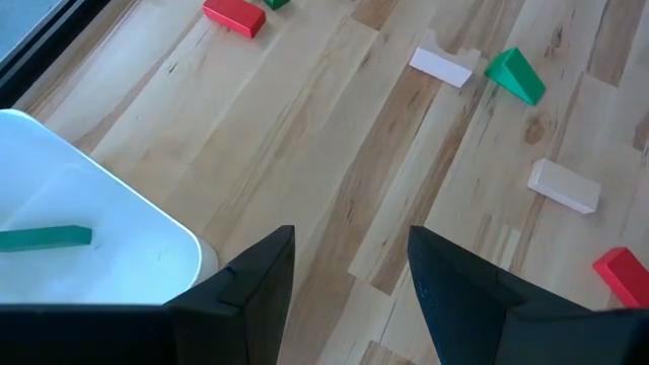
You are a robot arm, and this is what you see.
Q: Find the left/right offset of the green bar seen at <43, 238> relative to the tips of the gripper.
A: left by 24.4 cm
Q: If the end effector travels 30 cm straight along where it's pointed, does it stop short of the green bar seen at <43, 238>? True or false?
A: false
